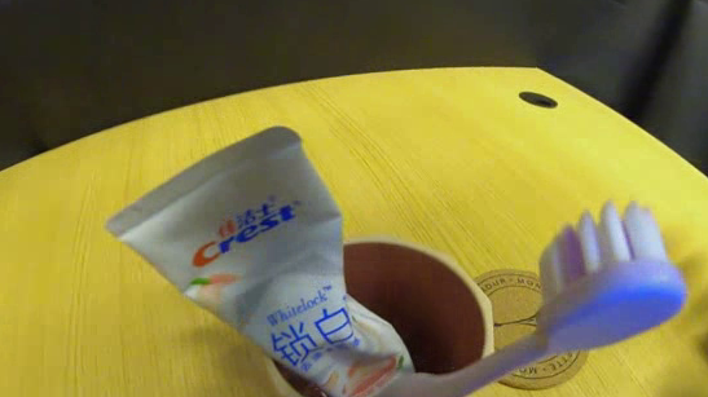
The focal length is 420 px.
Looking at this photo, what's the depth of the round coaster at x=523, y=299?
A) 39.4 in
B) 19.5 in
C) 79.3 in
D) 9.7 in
D
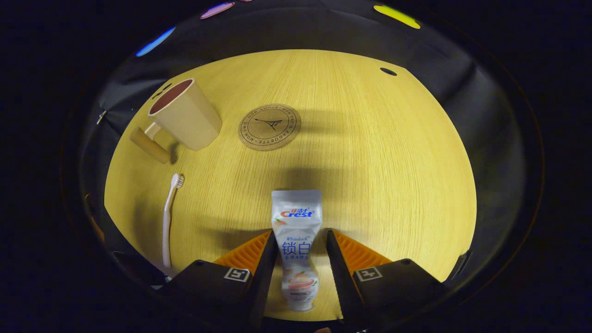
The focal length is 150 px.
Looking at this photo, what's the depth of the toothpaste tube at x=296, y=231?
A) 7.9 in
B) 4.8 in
B
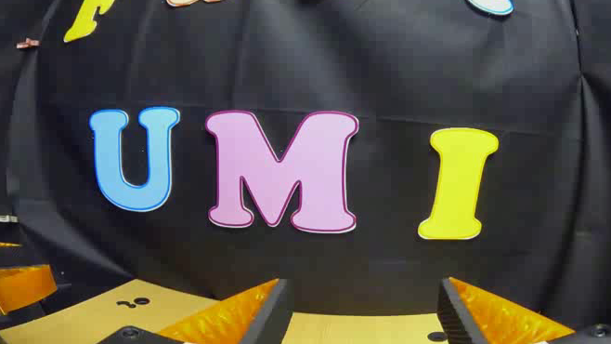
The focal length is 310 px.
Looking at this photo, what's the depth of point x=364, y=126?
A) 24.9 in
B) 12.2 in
A
